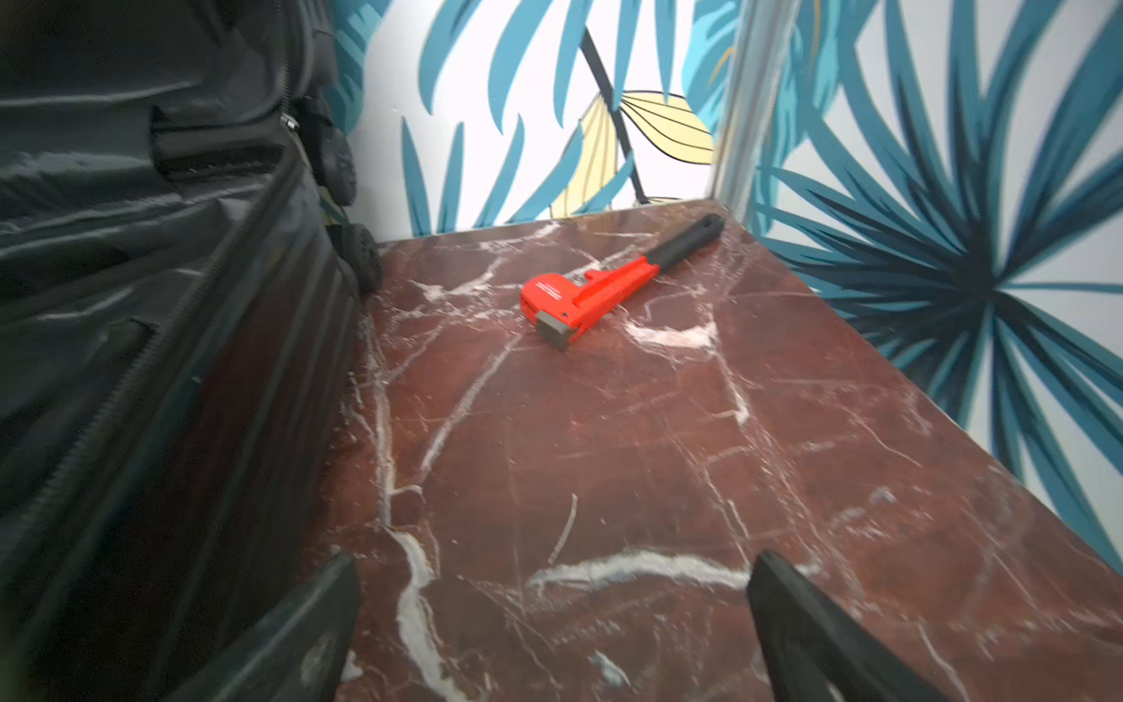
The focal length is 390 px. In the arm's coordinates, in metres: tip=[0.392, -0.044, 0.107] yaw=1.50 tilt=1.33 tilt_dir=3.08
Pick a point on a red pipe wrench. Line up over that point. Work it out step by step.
Red pipe wrench: pixel (563, 308)
Going straight down, the gripper lands at: (564, 679)
Error right in the picture ≈ 0.003 m
Error up in the picture ≈ 0.194 m
Picture right, in the arm's axes = (cos(yaw), sin(yaw)) = (cos(1.50), sin(1.50)) = (0.071, 0.997)
Picture up, in the arm's axes = (-sin(yaw), cos(yaw)) = (-0.997, 0.071)
Move = error right × picture right + error up × picture up = 0.003 × (0.071, 0.997) + 0.194 × (-0.997, 0.071) = (-0.193, 0.017) m
Target = tip + move = (0.392, -0.044) + (-0.193, 0.017) = (0.199, -0.027) m
Length of the move = √((-0.193)² + 0.017²) = 0.194 m
Lined up before the move (within 0.02 m)? 0.194 ≥ 0.02, so no
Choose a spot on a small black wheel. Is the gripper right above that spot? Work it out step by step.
Small black wheel: pixel (352, 240)
Going straight down, the gripper lands at: (564, 679)
Error right in the picture ≈ -0.160 m
Error up in the picture ≈ 0.245 m
Picture right, in the arm's axes = (cos(yaw), sin(yaw)) = (cos(1.50), sin(1.50)) = (0.071, 0.997)
Picture up, in the arm's axes = (-sin(yaw), cos(yaw)) = (-0.997, 0.071)
Move = error right × picture right + error up × picture up = -0.160 × (0.071, 0.997) + 0.245 × (-0.997, 0.071) = (-0.256, -0.142) m
Target = tip + move = (0.392, -0.044) + (-0.256, -0.142) = (0.136, -0.186) m
Length of the move = √((-0.256)² + (-0.142)²) = 0.293 m
Lined up (within 0.02 m)? 0.293 ≥ 0.02, so no
